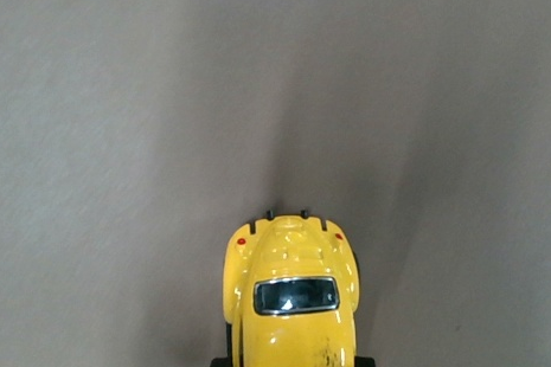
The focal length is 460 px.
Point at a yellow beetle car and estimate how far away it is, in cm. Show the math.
Pixel: (289, 272)
Endpoints: (230, 350), (354, 350)
Apparent size = 354 - 230 = 124 px
Physical size ≈ 3.8 cm
Depth = focal length × physical size / apparent size = 460 × 3.8 / 124 = 14.1 cm
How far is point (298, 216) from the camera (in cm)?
16.4
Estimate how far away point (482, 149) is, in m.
0.17
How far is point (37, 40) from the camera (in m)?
0.14
